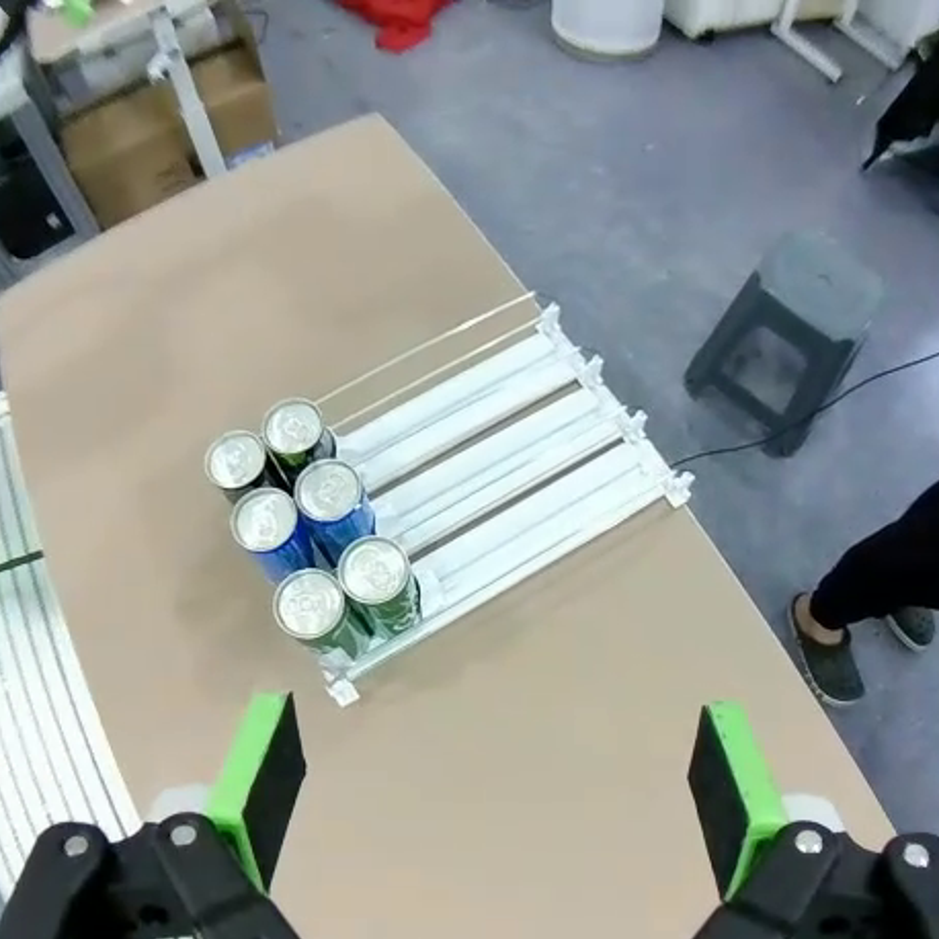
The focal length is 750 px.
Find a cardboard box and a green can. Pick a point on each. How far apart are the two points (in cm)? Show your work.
Cardboard box: pixel (128, 148), depth ≈ 190.1 cm
Green can: pixel (374, 568), depth ≈ 55.6 cm
Gap across the image ≈ 147.1 cm
Depth gap = 190.1 - 55.6 = 134.5 cm
Straight-line distance = √(gap across the image² + depth gap²) = √(147.1² + 134.5²) = 199.3 cm
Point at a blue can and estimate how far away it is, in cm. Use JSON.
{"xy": [269, 532], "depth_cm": 58.0}
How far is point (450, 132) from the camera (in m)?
2.239
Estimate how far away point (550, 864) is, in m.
0.577
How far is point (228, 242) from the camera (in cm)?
90.4
